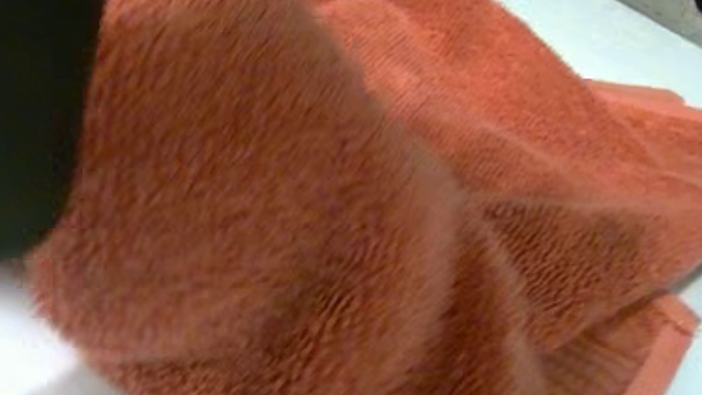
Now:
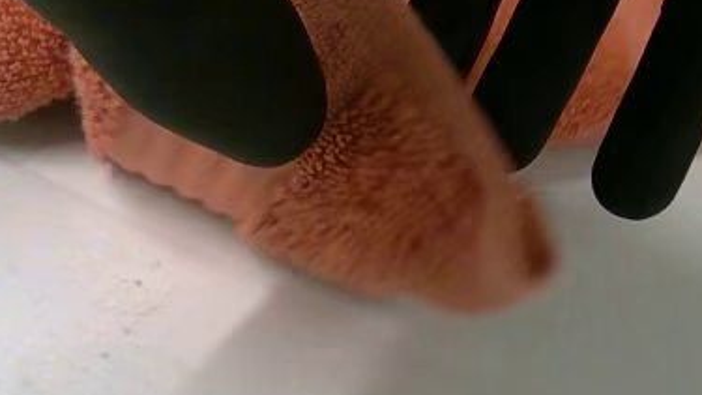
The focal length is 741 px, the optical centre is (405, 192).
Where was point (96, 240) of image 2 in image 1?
out of view
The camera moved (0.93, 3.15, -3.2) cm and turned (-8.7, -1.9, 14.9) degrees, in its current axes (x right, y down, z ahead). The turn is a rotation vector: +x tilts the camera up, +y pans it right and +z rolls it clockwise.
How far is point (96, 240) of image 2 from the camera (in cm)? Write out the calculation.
Match in image 1: out of view, so can't triangulate
Depth by eye ≈ 16.4 cm
